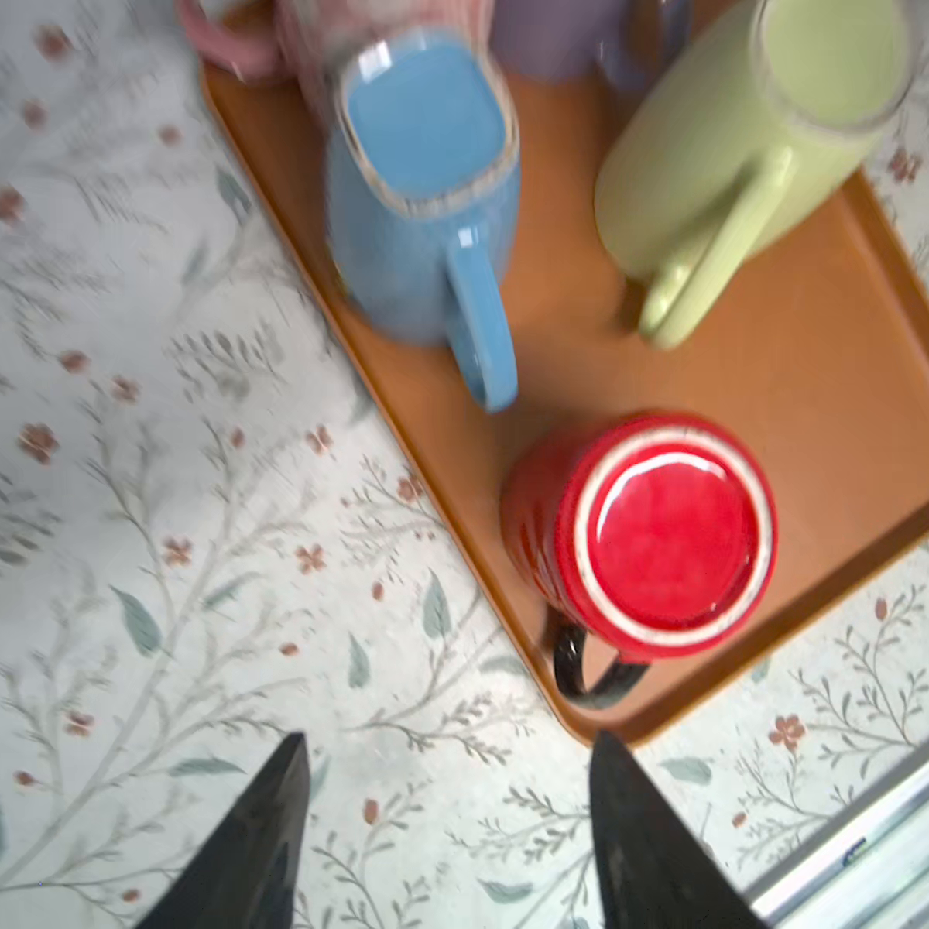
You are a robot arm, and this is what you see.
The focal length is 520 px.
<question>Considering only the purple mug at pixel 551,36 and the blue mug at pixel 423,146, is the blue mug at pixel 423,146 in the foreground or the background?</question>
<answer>The foreground</answer>
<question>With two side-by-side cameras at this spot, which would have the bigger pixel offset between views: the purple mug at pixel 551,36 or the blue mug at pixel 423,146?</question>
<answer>The blue mug</answer>
